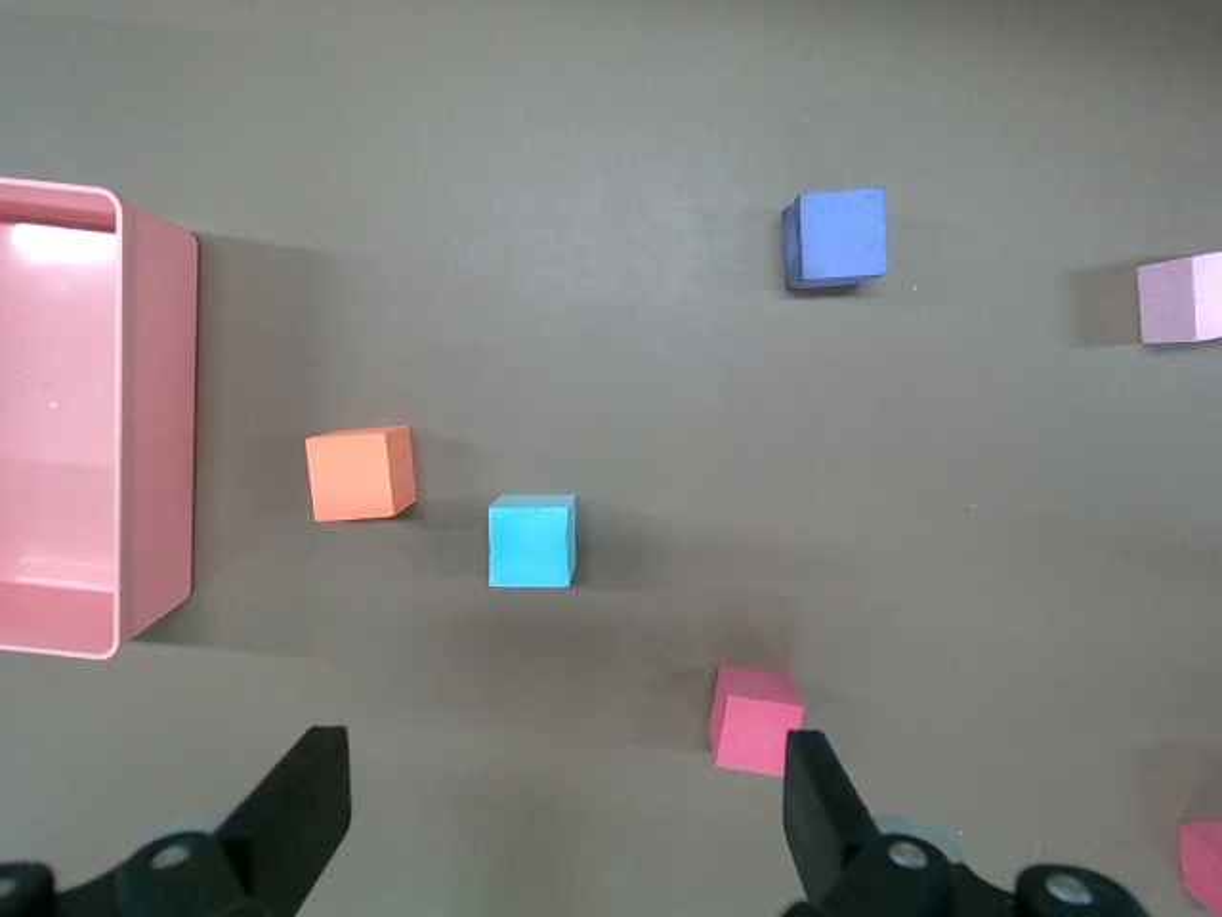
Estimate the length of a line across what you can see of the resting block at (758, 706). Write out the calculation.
True size ≈ 7.9 cm
Endpoints: (748, 771), (764, 671)
Size in pixels = √((764 − 748)² + (771 − 671)²) = 101 px
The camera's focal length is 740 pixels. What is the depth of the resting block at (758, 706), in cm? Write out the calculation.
Distance from the camera = focal length × true size ÷ size in pixels = 740 × 7.9 ÷ 101 = 57.9 cm
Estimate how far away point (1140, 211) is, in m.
0.559
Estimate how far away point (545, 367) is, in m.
0.586
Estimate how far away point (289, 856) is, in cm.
12.2
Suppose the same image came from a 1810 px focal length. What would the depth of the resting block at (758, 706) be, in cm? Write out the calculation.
Distance from the camera = focal length × true size ÷ size in pixels = 1810 × 7.9 ÷ 101 = 141.6 cm
